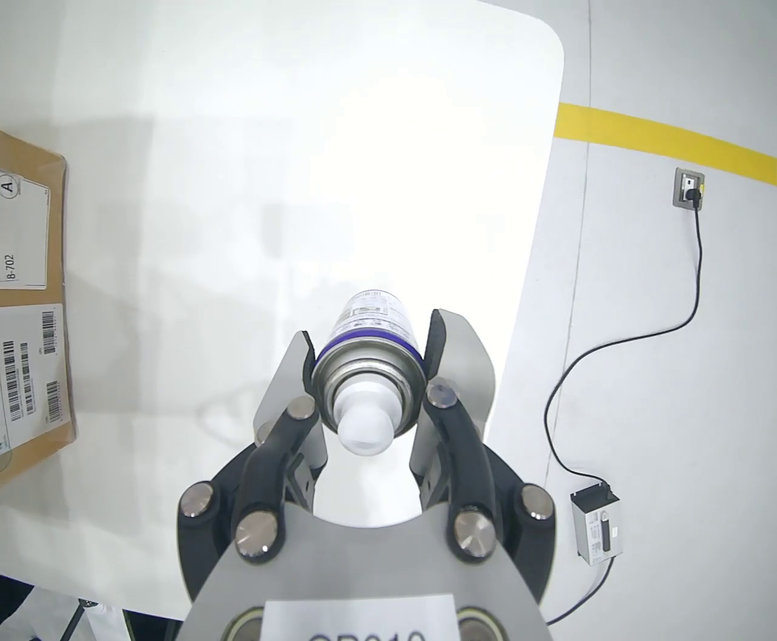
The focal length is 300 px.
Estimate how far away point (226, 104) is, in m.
0.21
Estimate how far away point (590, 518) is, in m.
0.85
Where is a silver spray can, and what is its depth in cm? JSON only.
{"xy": [368, 373], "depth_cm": 9.9}
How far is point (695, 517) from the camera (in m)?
0.99
